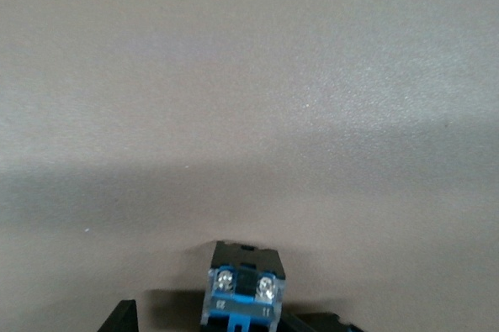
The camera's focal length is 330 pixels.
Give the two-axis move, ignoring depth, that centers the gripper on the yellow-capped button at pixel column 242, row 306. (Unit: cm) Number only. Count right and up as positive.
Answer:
[+1.4, +2.3]
